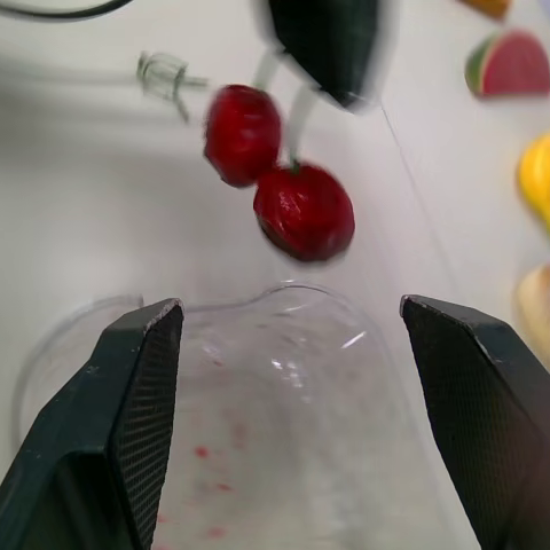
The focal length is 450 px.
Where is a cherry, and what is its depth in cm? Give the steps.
Position in the image: (244, 120)
Edge pixels: (237, 186), (248, 88)
Size in pixels = √((248 - 237)² + (186 - 88)²) = 99 px
True size ≈ 2.8 cm
Depth = focal length · true size / size in pixels = 450 · 2.8 / 99 = 12.7 cm
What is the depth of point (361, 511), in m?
0.23
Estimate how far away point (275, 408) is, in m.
0.24
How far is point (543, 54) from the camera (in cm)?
50.4
